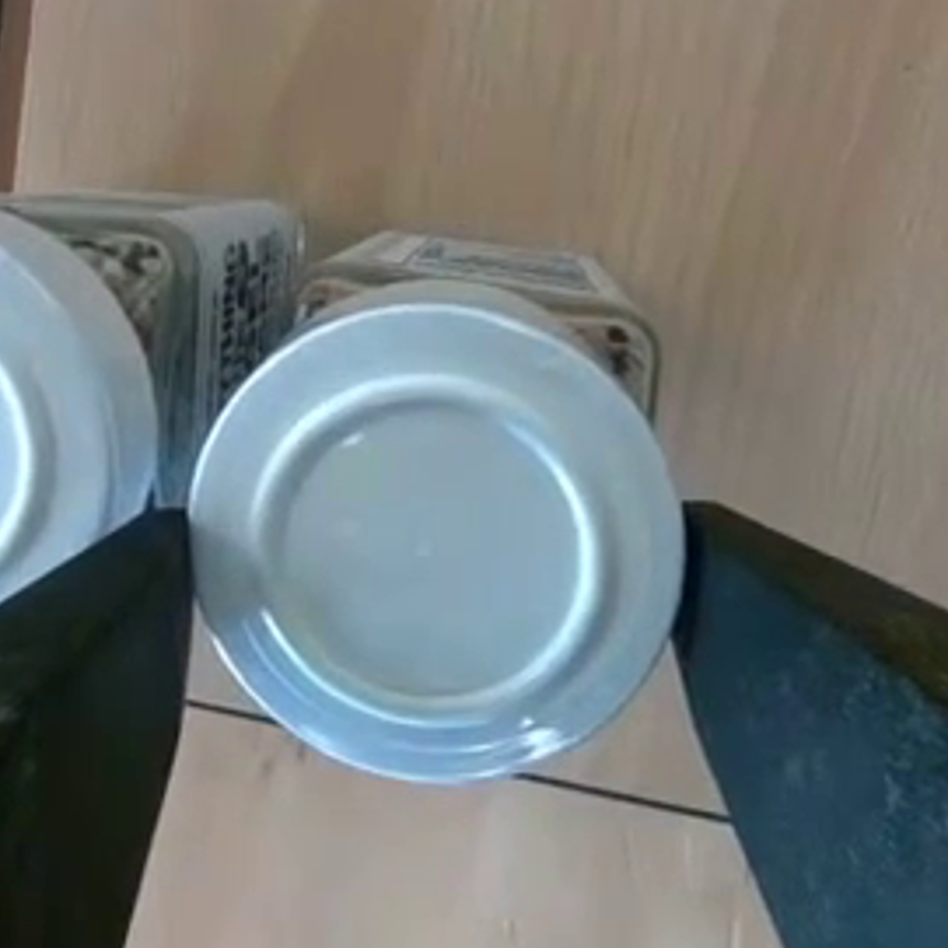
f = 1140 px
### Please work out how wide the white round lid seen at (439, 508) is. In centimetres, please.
About 4.5 centimetres

